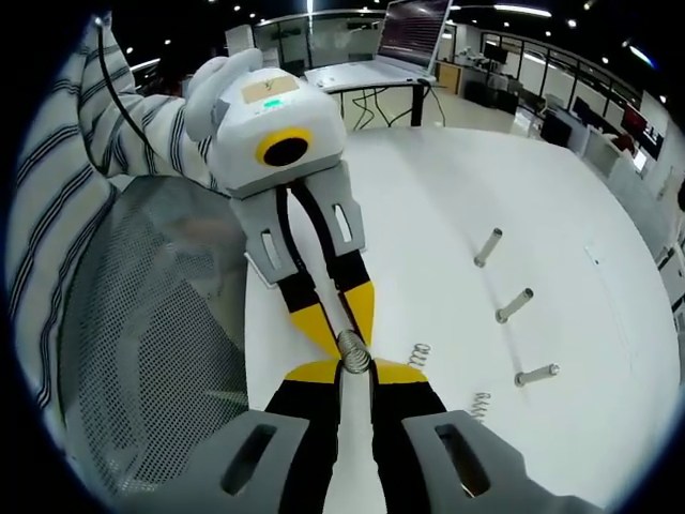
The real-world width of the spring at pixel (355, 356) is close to 0.015 m.
